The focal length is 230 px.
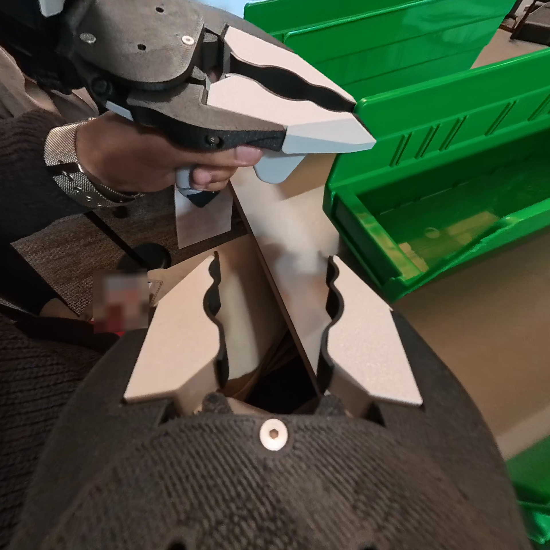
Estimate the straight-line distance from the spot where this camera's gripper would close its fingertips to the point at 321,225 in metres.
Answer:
0.090

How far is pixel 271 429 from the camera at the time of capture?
52 millimetres

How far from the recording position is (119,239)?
899 millimetres

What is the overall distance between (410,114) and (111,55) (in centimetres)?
16.4

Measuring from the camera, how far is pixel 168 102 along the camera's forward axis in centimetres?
10.6

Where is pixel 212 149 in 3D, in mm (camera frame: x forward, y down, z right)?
(118, -64, -32)

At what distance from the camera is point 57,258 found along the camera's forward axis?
3.715 feet

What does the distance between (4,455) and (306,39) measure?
1.179ft

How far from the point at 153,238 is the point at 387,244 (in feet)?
4.043

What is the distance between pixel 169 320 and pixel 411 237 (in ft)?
0.672

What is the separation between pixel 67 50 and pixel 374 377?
176mm

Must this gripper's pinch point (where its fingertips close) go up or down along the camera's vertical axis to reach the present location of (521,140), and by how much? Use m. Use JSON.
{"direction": "up", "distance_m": 0.106}

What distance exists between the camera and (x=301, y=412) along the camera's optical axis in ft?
0.956

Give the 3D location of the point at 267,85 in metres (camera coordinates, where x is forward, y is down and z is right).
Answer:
(0.137, -0.112, -0.005)

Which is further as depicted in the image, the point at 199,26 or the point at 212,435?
the point at 199,26

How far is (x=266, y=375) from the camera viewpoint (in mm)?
333

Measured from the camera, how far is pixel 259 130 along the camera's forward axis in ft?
0.374

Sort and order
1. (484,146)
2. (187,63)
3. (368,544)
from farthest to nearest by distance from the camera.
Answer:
(484,146), (187,63), (368,544)

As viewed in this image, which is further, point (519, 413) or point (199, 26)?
point (519, 413)

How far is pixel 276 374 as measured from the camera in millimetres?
336

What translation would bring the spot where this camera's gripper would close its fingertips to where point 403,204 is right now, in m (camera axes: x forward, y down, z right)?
(0.065, -0.052, 0.122)

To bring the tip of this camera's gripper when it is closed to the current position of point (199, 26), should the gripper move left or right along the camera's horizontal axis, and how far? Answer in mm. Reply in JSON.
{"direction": "left", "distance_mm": 38}

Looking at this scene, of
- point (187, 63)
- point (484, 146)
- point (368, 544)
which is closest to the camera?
point (368, 544)

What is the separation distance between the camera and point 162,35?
0.360ft

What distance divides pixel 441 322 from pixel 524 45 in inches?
22.14

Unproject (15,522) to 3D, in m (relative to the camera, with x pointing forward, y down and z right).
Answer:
(0.118, 0.126, -0.133)

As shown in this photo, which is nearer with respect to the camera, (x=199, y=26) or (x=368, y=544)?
(x=368, y=544)
